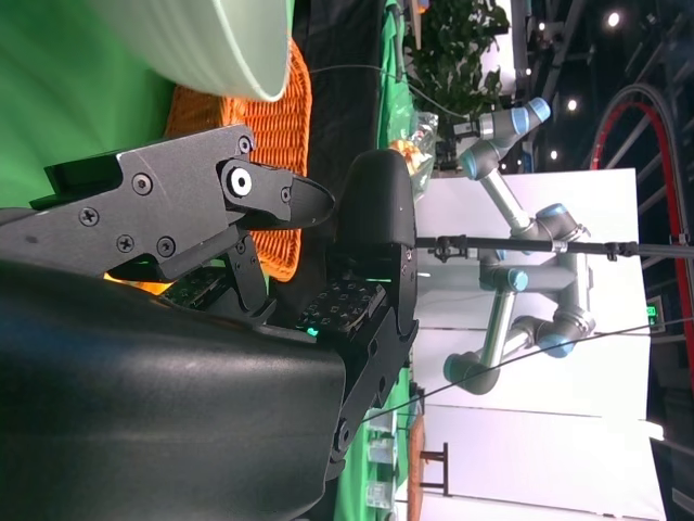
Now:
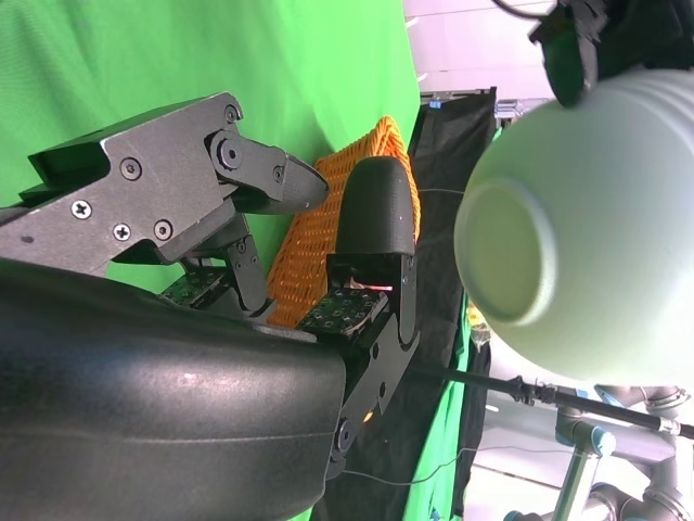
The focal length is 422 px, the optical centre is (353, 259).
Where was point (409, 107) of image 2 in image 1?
out of view
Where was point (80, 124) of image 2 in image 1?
out of view
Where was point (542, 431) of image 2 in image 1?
[469, 284]
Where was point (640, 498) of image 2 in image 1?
[551, 320]
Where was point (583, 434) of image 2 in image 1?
[501, 277]
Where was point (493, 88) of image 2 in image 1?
out of view
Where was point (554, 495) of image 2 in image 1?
[482, 335]
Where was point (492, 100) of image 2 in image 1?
out of view
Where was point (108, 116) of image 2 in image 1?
out of view
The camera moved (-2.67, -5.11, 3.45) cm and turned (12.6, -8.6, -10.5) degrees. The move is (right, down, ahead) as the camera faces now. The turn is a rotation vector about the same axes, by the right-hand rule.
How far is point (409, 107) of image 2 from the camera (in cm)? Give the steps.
In image 1: out of view, so can't triangulate
Depth by eye ≈ 74.0 cm
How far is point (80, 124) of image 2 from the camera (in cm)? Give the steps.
In image 1: out of view, so can't triangulate
Depth by eye ≈ 22.3 cm
